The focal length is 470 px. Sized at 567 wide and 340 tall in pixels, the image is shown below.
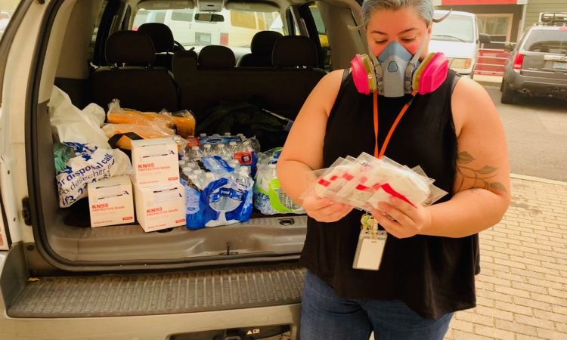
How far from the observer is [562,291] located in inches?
130

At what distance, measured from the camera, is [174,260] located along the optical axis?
6.85 ft

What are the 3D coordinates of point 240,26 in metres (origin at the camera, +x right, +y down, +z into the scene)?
(-0.65, -2.14, 7.05)

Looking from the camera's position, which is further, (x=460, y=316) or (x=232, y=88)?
(x=232, y=88)

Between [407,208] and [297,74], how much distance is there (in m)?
2.50

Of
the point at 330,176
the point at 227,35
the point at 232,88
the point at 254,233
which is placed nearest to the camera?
the point at 330,176

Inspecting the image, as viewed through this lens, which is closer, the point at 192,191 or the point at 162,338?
the point at 162,338

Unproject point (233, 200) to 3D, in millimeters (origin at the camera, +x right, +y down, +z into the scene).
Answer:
(-249, 152, 2352)

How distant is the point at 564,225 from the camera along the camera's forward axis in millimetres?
4426

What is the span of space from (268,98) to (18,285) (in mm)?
2185

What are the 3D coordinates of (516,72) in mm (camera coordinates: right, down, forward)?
(4950, -2062, 10062)

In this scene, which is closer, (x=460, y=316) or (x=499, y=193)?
(x=499, y=193)

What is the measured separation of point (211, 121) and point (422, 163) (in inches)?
88.4

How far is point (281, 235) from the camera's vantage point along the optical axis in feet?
7.59

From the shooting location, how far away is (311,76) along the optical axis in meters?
3.52

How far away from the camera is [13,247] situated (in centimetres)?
187

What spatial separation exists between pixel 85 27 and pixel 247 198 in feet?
5.95

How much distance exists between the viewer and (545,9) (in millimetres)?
17656

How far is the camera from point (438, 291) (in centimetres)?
141

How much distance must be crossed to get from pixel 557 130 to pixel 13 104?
890 cm

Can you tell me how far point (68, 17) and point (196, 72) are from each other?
4.62ft

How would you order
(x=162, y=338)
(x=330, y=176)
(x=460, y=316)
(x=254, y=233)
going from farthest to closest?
(x=460, y=316), (x=254, y=233), (x=162, y=338), (x=330, y=176)

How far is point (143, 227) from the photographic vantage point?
2264 millimetres
